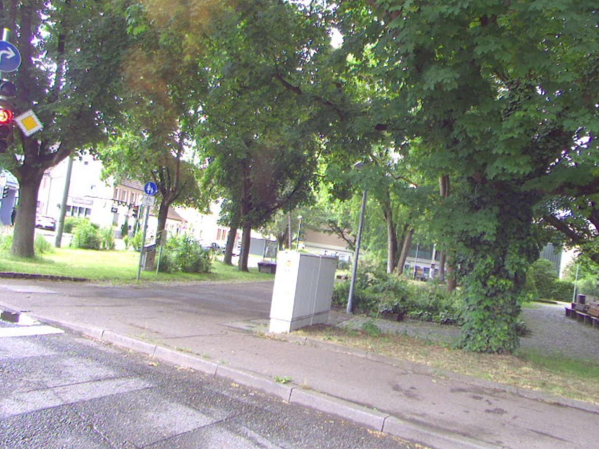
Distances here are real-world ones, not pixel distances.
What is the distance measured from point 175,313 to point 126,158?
19.2 metres

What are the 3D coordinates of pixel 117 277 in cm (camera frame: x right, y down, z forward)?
(-536, 150, 1529)

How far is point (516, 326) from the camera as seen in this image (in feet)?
27.2

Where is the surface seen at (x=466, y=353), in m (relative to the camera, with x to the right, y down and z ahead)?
(2.79, 2.07, 8.36)

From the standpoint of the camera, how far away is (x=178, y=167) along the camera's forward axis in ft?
101

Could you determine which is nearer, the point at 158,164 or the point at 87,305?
the point at 87,305

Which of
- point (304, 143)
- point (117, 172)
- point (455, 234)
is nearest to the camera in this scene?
point (455, 234)

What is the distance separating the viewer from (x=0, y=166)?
46.9ft

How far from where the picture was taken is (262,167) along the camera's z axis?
24.4 m

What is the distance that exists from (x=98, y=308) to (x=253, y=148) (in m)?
18.5

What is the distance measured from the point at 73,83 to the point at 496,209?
31.9ft

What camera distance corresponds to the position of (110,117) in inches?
567

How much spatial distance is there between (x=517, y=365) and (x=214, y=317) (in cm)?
549

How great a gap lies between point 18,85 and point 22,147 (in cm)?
415

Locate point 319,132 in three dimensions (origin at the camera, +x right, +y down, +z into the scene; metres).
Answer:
(0.40, -1.71, 9.92)

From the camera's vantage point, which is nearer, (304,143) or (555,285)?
(304,143)

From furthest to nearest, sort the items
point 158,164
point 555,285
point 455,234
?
point 555,285
point 158,164
point 455,234

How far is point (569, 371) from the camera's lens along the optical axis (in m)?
8.02

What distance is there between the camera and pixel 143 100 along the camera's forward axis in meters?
12.5

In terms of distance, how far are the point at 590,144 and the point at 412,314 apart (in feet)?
31.6

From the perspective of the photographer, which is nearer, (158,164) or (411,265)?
(158,164)

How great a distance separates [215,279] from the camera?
67.6ft

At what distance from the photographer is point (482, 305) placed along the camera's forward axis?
8.39 metres
